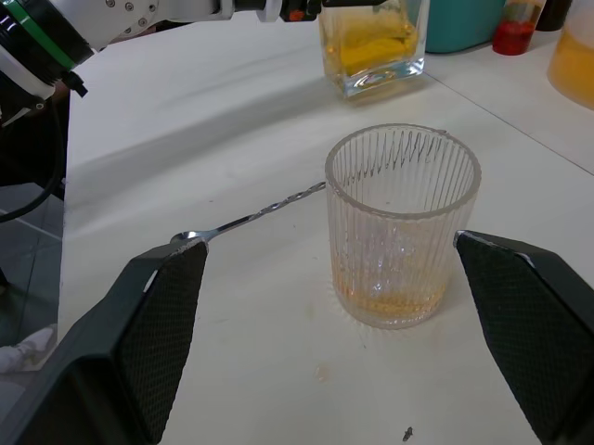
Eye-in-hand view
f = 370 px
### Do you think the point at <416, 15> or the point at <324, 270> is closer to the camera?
the point at <324, 270>

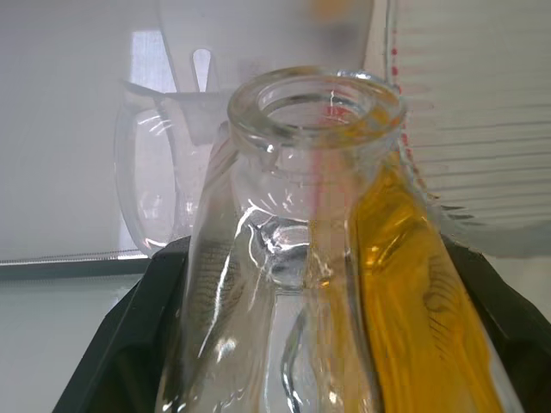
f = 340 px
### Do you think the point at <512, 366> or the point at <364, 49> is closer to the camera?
the point at <512, 366>

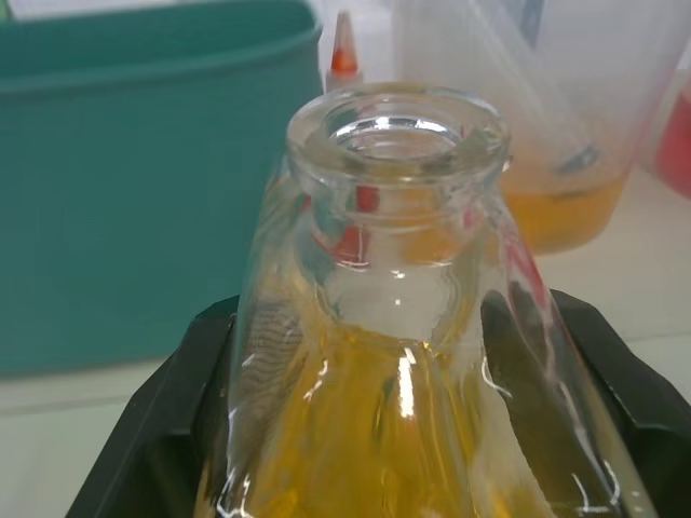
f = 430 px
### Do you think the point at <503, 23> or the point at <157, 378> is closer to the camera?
the point at <157, 378>

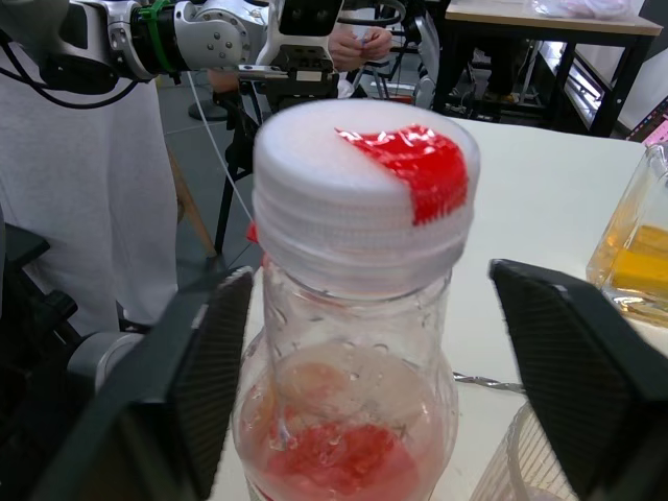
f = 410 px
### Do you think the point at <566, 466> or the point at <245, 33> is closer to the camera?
the point at <566, 466>

